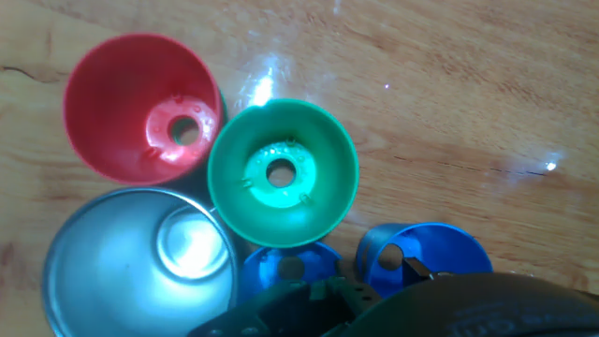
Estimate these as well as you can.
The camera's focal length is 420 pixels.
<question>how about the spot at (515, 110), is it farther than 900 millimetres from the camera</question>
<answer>No.</answer>
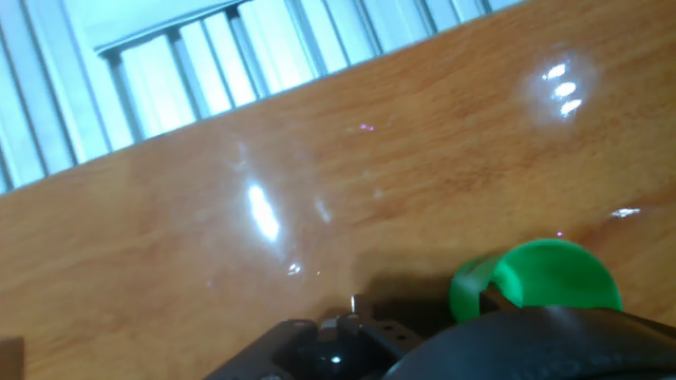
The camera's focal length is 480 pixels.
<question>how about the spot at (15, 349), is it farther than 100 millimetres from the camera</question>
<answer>Yes.</answer>
